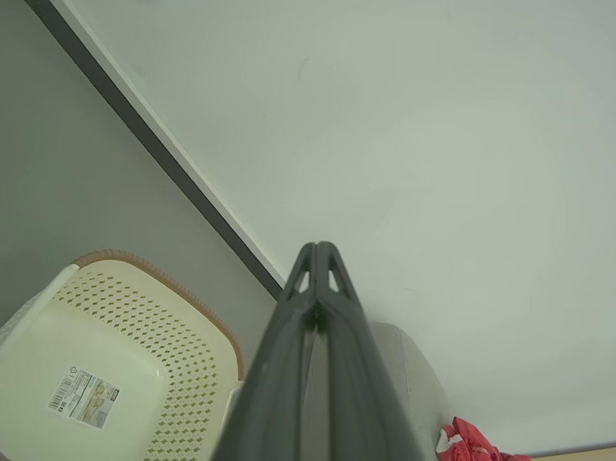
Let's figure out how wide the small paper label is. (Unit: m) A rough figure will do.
0.08
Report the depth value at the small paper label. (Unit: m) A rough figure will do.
0.40
